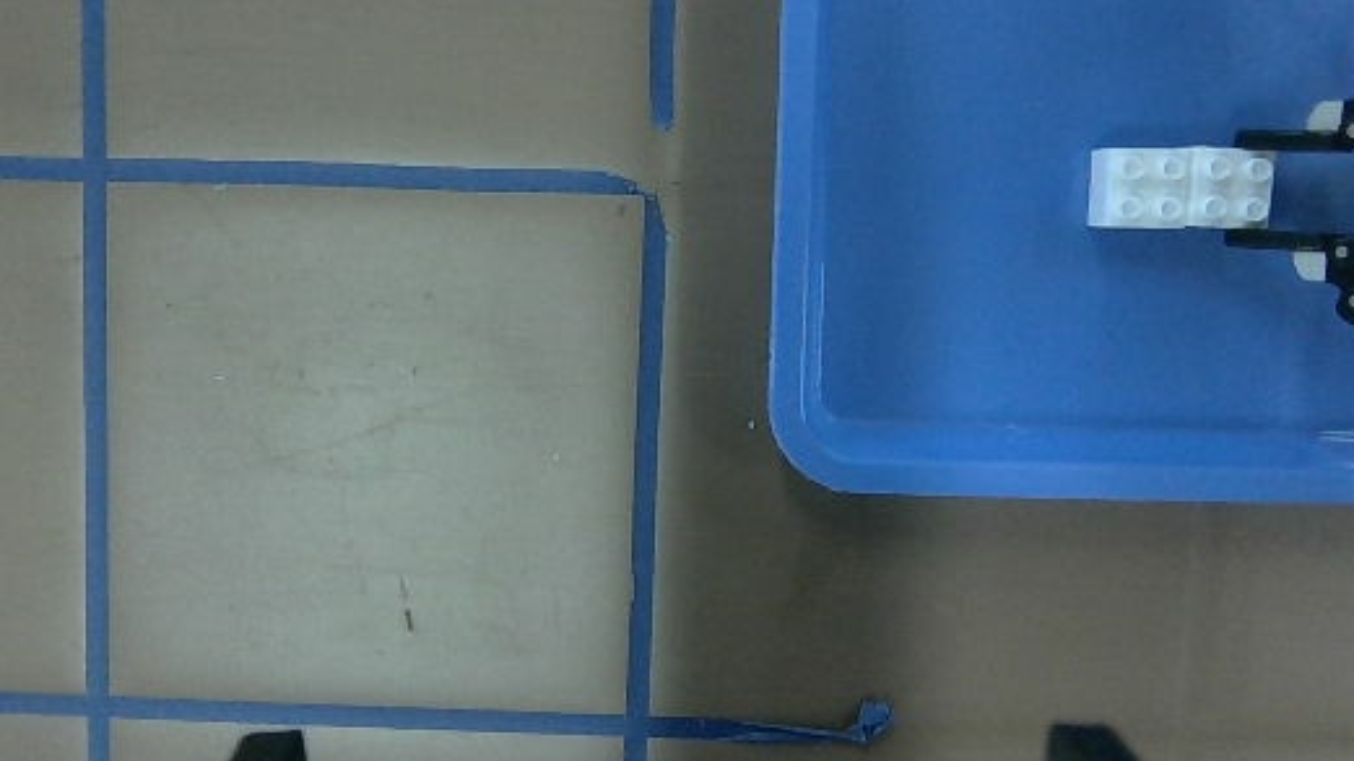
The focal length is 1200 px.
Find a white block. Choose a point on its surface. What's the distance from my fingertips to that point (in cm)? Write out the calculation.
Where the fingertips would meet: at (682, 740), depth ≈ 16.0 cm
White block: at (1144, 188), depth ≈ 48.6 cm
Ahead = object depth - fingertip depth = 48.6 - 16.0 = 32.6 cm
Right of the fingertips ≈ 21.1 cm
Down from the fingertips ≈ -10.6 cm
Total distance = √(ahead² + right² + down²) = √(32.6² + 21.1² + (-10.6)²) = 40.3 cm
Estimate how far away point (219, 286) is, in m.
0.52
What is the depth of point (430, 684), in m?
0.54
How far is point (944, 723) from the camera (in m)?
0.53
